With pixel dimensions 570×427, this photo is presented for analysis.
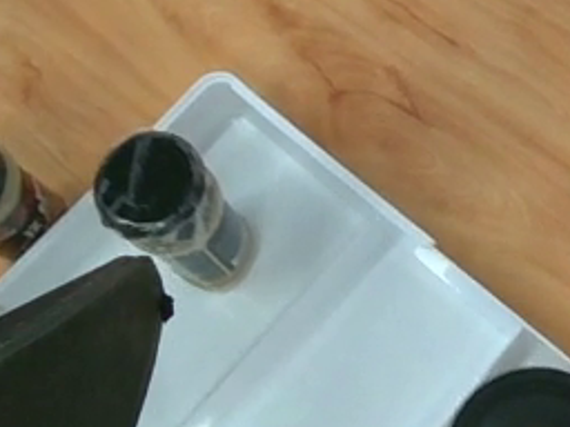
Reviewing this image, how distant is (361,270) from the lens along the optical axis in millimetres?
451

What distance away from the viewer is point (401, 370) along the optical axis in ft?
1.424

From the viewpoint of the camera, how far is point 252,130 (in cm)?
48.3

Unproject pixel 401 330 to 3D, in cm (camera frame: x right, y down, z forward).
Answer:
(5.5, 5.3, 43.9)

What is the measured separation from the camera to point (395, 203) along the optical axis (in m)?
0.462

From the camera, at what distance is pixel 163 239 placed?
1.214ft

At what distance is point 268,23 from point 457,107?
0.361ft

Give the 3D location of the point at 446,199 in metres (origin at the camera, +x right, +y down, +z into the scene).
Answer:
(0.079, -0.007, 0.458)

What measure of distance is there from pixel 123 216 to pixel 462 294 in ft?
0.522

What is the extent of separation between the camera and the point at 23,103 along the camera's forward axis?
51.5 centimetres

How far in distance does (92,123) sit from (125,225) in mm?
152

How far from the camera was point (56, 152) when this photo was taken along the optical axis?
50.2 centimetres

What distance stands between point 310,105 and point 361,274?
9.3 centimetres

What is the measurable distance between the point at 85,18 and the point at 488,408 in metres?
0.317

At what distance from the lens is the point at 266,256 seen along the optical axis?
46.2 centimetres

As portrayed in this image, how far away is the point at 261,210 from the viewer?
47.0cm

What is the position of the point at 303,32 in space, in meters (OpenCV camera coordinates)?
(0.011, -0.094, 0.499)
